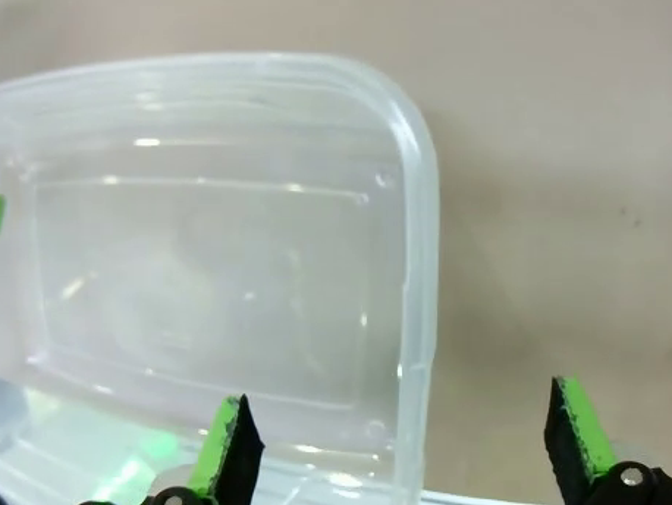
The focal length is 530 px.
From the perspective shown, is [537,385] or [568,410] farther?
[537,385]

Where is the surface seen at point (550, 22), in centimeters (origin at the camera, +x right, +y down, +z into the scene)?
(9.1, -10.1, 20.3)

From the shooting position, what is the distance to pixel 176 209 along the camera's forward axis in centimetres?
28.1

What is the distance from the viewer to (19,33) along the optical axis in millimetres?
307

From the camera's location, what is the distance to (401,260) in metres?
0.244

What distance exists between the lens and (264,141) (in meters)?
0.257

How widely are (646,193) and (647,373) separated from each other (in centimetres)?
8.5

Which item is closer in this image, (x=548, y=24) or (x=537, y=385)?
(x=548, y=24)

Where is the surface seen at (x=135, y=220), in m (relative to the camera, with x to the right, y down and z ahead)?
(-0.116, -0.019, 0.292)

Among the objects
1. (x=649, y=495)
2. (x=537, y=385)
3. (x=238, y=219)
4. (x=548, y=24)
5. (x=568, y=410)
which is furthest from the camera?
(x=238, y=219)

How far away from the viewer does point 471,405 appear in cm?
24.5

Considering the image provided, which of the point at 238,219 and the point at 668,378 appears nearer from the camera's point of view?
the point at 668,378

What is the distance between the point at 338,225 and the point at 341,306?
4.0 centimetres

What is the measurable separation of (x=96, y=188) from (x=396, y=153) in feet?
0.603

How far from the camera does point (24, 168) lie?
32.1 cm

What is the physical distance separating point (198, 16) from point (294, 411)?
218 mm

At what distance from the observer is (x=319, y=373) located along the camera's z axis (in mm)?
270

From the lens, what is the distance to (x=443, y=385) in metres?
0.248

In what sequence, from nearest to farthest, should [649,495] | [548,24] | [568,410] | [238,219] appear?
[649,495], [568,410], [548,24], [238,219]

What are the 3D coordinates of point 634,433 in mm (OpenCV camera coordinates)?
(144, 88, 220)

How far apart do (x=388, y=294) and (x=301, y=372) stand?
0.212 feet

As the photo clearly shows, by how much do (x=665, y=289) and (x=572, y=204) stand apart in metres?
0.059

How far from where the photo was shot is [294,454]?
0.285 meters
